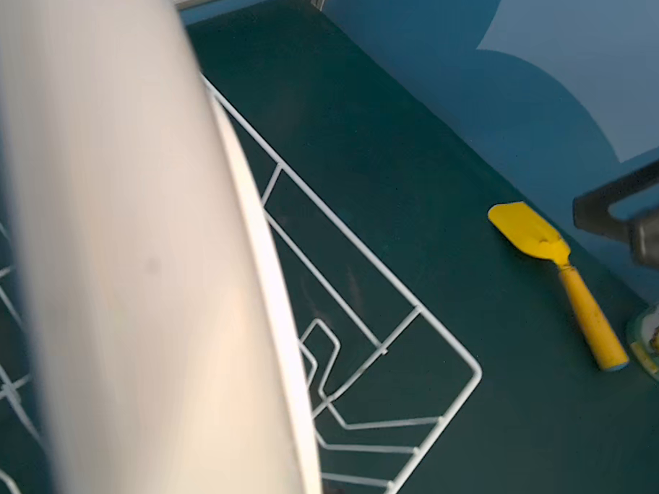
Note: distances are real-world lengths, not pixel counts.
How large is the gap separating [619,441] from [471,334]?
0.16 metres

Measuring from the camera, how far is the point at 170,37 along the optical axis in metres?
0.07

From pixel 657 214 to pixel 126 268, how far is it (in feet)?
0.56

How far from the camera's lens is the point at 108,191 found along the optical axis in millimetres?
60

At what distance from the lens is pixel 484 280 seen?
533 millimetres

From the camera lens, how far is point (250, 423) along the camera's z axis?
6.8 cm

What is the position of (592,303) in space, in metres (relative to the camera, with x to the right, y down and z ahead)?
(0.269, 0.055, 0.529)

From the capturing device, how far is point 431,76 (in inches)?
27.62

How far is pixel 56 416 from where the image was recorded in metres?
0.06

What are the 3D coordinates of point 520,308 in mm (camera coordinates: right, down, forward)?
(197, 61, 529)

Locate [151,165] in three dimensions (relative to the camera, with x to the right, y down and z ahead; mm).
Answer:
(-25, -10, 64)

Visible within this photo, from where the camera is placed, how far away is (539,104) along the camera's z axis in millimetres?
632

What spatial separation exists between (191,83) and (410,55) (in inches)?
27.06

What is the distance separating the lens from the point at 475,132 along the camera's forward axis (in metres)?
0.70

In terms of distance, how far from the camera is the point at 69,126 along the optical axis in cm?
6.0
